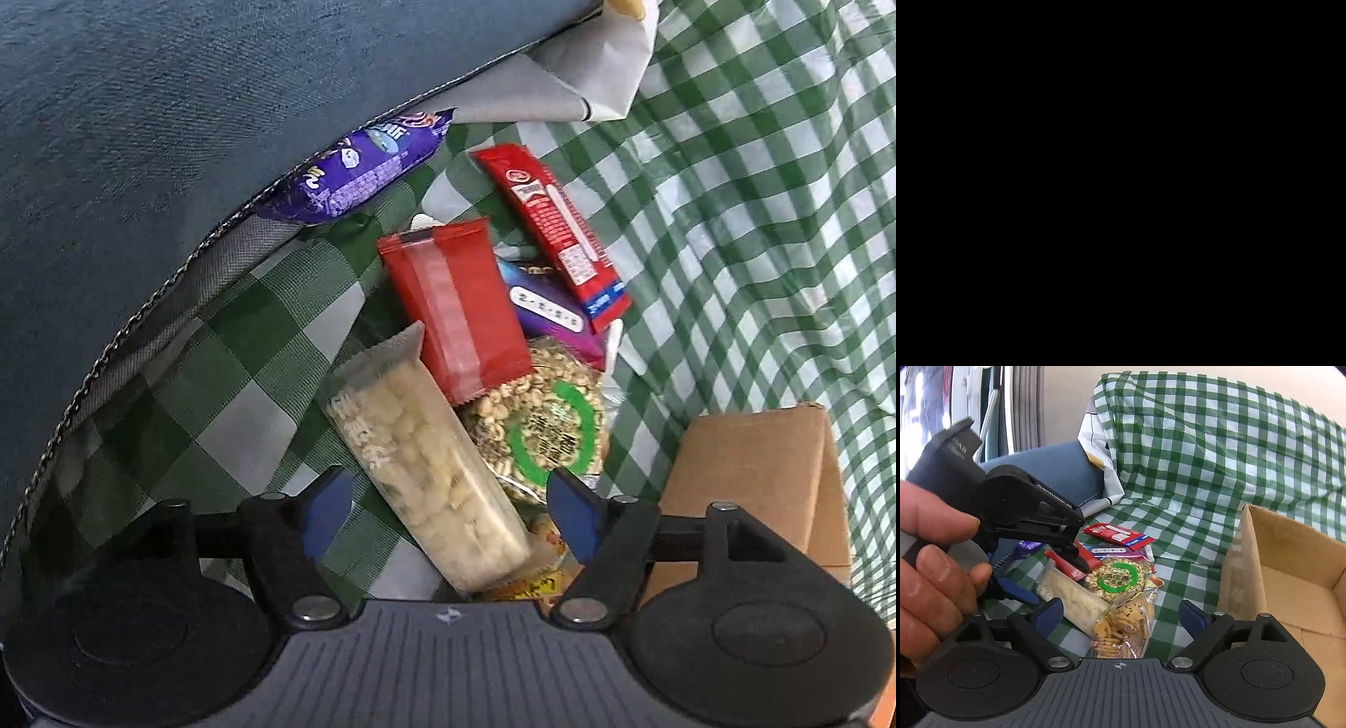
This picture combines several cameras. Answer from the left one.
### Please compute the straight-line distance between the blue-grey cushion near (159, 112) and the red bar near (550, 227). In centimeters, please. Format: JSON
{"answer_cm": 23.8}

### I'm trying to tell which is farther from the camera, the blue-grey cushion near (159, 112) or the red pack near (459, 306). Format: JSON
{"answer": "red pack"}

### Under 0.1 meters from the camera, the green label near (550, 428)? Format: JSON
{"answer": false}

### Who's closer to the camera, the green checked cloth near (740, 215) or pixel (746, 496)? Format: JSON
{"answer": "pixel (746, 496)"}

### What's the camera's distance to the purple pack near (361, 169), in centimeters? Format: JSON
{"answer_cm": 18.1}

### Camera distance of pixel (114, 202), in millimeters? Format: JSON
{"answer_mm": 75}

